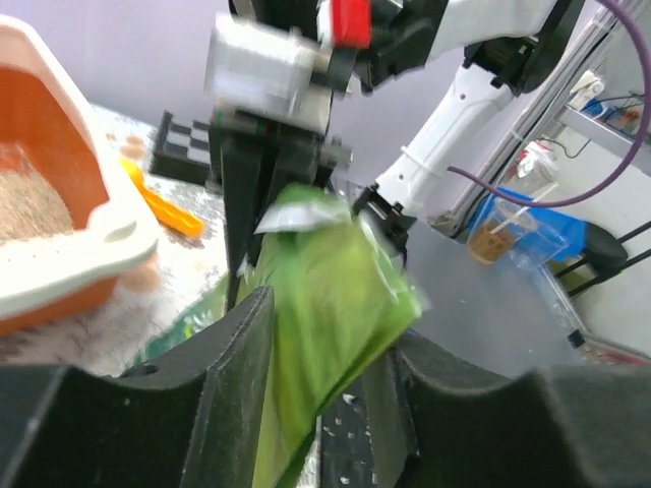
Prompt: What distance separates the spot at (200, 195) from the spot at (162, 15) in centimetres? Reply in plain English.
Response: The Euclidean distance from the spot at (200, 195) to the spot at (162, 15) measures 32.5 centimeters.

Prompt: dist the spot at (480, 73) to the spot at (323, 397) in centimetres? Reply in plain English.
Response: Taking depth into account, the spot at (480, 73) and the spot at (323, 397) are 46.7 centimeters apart.

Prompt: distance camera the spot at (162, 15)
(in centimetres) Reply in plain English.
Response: The image puts the spot at (162, 15) at a depth of 67.4 centimeters.

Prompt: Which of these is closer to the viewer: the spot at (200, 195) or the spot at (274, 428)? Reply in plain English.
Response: Between the spot at (200, 195) and the spot at (274, 428), the one that comes first in depth is the spot at (274, 428).

